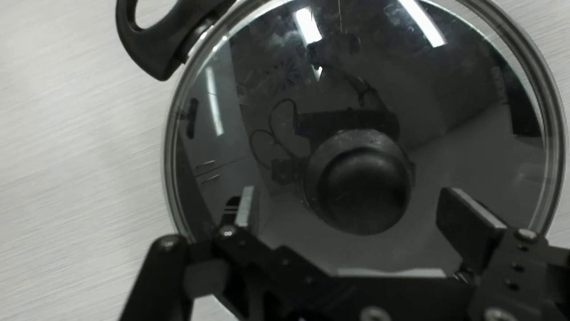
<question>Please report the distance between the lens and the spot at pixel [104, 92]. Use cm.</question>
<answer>33.1cm, roughly.</answer>
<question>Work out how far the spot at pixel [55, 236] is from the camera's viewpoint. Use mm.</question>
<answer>The depth is 351mm.</answer>
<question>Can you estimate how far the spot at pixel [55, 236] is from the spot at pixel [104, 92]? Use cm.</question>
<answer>Approximately 16.4cm.</answer>
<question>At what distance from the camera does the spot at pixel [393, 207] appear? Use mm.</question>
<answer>Close to 157mm.</answer>
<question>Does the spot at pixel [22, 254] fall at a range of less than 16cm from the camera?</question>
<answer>No.</answer>
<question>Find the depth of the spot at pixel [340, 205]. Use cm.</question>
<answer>I'd say 16.1cm.</answer>
